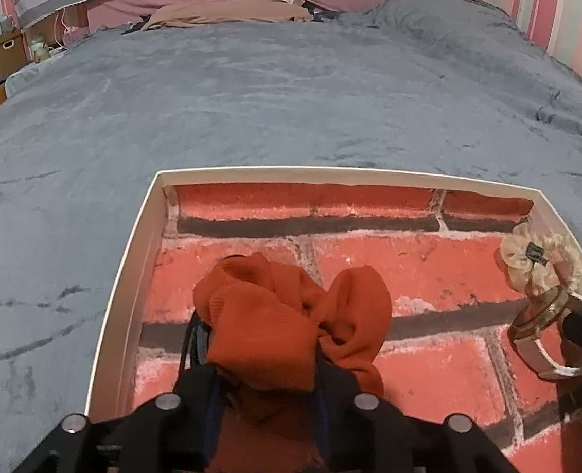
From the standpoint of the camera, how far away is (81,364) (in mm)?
132

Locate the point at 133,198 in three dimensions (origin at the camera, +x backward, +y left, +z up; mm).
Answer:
(-230, 125, 32)

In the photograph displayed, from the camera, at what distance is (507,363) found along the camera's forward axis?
0.491 ft

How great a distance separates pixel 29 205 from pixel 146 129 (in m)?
0.156

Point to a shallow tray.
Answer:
(119, 292)

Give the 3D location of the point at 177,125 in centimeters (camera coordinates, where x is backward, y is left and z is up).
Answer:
(-32.4, 12.4, 12.6)

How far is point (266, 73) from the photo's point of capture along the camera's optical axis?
0.465 metres

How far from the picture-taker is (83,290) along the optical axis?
0.545ft

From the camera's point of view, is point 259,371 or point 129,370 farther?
point 129,370

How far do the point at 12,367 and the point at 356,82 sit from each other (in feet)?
1.786

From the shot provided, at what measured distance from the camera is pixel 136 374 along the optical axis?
0.132 metres

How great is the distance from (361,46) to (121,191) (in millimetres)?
741

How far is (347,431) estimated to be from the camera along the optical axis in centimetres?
6.4

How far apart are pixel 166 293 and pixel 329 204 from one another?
0.420 ft

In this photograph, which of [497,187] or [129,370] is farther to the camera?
[497,187]

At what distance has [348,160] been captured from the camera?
28.0cm

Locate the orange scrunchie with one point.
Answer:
[283, 327]

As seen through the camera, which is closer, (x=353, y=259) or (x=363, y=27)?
(x=353, y=259)

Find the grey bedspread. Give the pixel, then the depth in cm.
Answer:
(263, 91), 40.0 cm

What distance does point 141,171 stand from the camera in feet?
0.843
